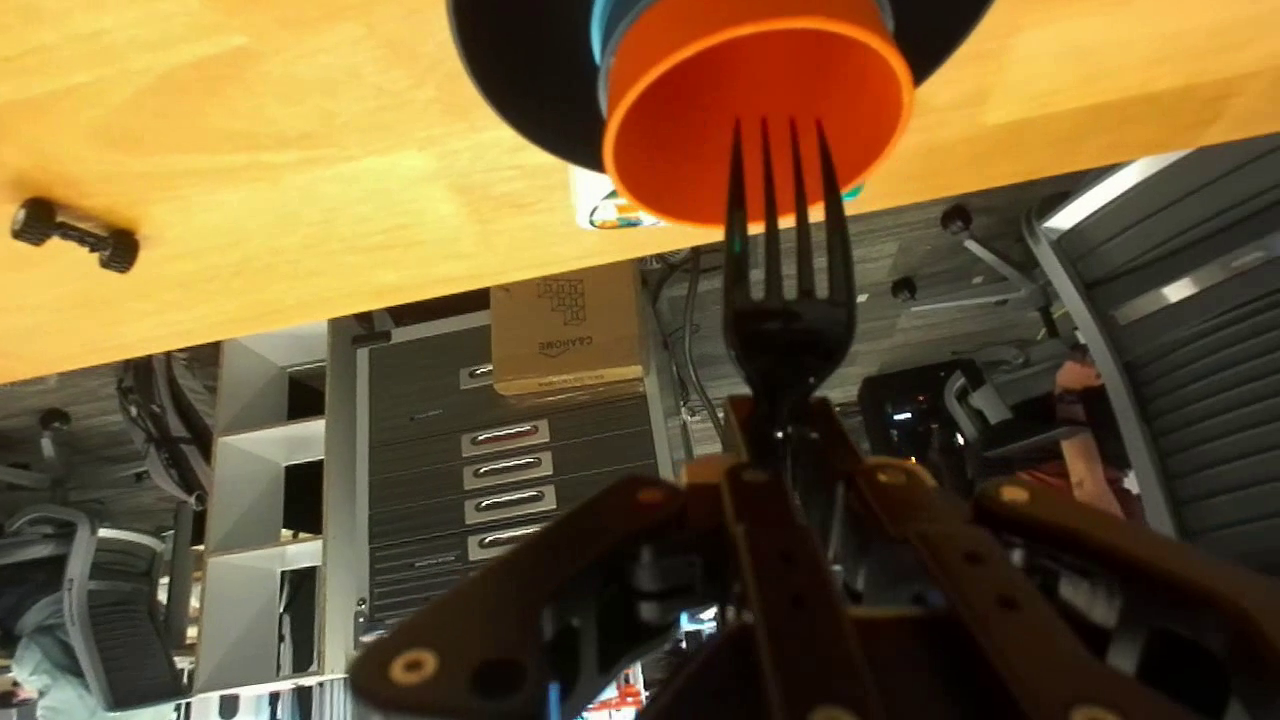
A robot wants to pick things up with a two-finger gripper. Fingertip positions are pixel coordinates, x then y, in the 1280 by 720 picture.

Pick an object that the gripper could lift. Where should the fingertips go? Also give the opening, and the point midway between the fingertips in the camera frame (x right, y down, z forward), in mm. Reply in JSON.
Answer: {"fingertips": [[9, 196], [150, 254]], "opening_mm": 66, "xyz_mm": [-282, -69, 371]}

